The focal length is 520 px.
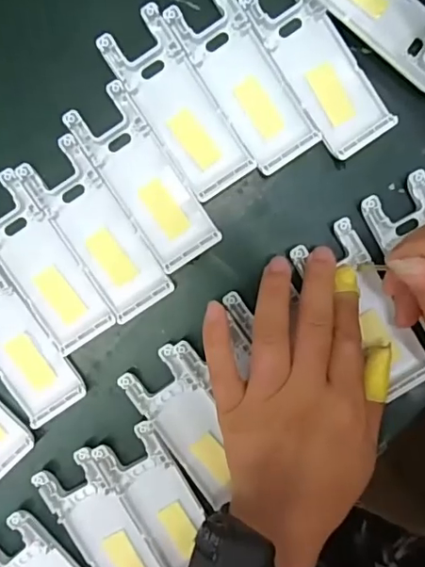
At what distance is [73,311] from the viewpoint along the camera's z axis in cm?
31.3

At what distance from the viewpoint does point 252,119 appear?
12.02 inches

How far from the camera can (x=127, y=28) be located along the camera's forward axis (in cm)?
29.7

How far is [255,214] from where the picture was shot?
0.311 metres

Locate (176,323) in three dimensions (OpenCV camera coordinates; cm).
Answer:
(-2.2, 2.5, 32.0)

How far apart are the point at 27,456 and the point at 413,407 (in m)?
0.238

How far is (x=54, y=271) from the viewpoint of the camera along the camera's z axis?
1.017ft

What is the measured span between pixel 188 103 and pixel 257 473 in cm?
21.3

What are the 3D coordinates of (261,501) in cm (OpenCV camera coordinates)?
(2.6, 11.6, 27.6)

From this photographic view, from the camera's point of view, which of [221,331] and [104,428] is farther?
[104,428]

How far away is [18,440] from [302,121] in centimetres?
25.3

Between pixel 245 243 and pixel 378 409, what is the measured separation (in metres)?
0.122

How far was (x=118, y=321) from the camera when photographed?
0.993 feet

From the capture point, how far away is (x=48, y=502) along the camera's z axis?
12.15 inches

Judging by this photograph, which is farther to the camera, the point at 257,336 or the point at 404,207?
the point at 404,207

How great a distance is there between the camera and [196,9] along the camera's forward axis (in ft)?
0.988

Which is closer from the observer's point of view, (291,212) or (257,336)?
(257,336)

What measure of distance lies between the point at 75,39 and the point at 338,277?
202 mm

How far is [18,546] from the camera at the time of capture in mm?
316

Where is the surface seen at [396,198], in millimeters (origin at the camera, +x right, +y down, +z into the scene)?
(109, -50, 312)

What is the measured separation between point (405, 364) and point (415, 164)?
0.119 m
